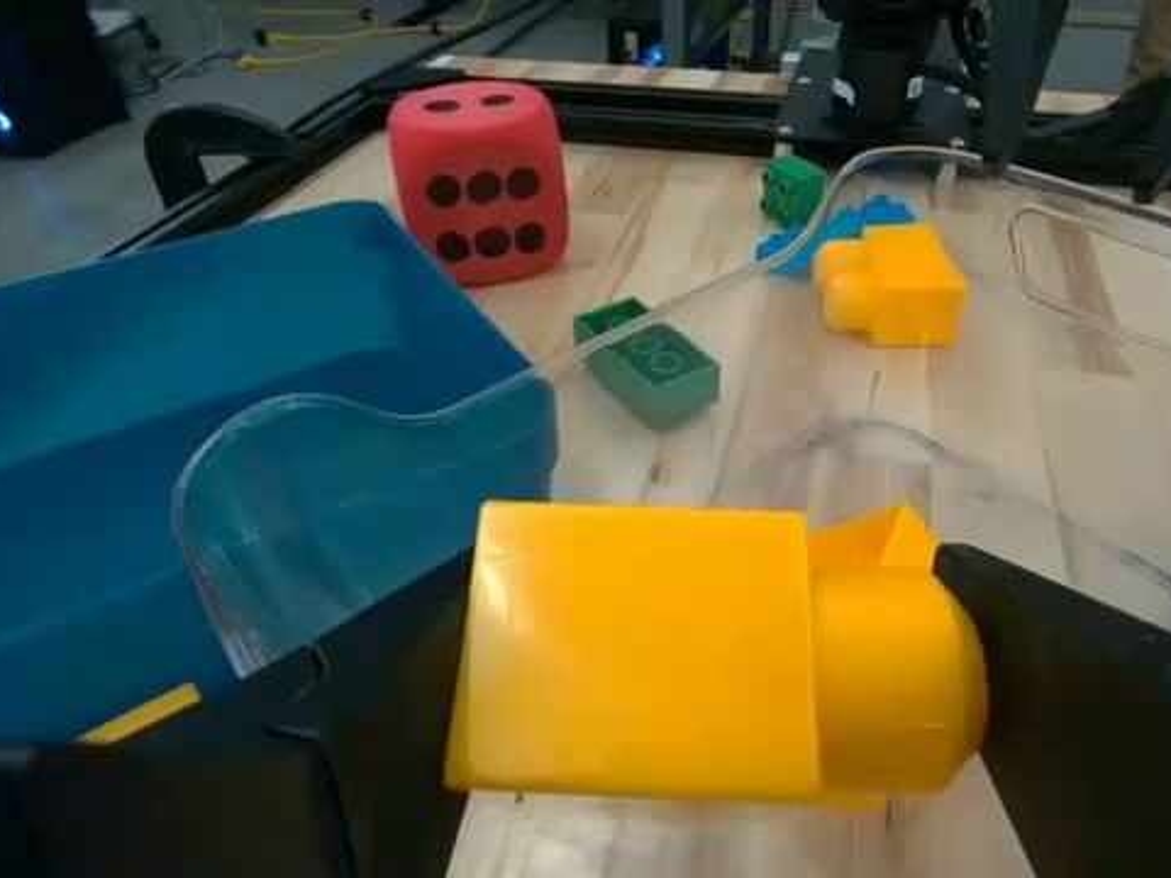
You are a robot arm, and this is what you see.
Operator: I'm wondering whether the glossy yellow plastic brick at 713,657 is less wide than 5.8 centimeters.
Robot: yes
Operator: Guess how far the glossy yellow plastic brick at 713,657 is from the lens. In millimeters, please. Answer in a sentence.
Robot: From where the picture was taken, the glossy yellow plastic brick at 713,657 is about 80 millimeters away.
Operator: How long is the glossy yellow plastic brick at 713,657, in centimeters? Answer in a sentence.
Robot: The longest visible dimension of the glossy yellow plastic brick at 713,657 is 5.6 centimeters.
